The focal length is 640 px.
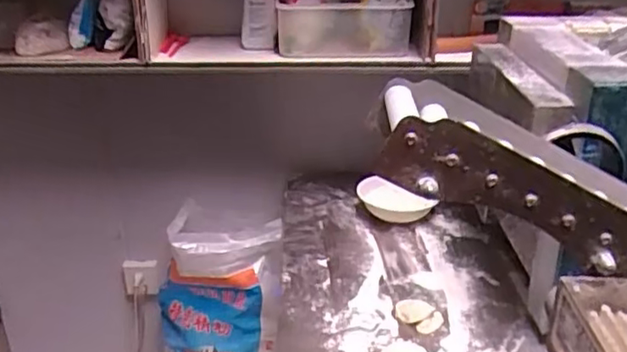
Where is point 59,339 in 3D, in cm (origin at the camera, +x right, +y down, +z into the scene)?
(-72.0, 46.5, 177.0)

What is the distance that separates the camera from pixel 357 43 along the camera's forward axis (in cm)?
119.7

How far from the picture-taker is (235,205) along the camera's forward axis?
154.1 centimetres

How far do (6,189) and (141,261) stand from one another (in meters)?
0.380

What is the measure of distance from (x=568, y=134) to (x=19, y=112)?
117.4 centimetres

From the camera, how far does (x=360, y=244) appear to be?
123.5cm

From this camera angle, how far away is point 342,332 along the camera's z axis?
39.15 inches

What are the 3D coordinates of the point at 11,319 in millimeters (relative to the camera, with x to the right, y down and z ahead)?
(-852, 405, 1757)

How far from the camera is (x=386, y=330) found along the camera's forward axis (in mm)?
999

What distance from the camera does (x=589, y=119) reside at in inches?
31.68

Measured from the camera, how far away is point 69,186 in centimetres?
155.7

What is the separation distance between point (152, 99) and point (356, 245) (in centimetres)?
51.2

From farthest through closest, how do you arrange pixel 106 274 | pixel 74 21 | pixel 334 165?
pixel 106 274 > pixel 334 165 > pixel 74 21

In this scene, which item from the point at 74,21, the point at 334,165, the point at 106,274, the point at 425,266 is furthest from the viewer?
the point at 106,274

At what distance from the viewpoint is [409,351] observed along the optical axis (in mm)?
907

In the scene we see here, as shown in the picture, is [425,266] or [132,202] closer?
[425,266]

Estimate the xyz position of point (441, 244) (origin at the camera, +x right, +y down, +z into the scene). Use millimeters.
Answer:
(243, 133, 1237)

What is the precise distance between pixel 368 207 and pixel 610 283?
706 mm

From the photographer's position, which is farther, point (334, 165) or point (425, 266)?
point (334, 165)

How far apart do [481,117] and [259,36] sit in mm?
868

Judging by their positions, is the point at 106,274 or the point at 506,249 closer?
the point at 506,249

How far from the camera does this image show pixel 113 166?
150.5cm

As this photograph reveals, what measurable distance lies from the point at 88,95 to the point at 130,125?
0.109 metres
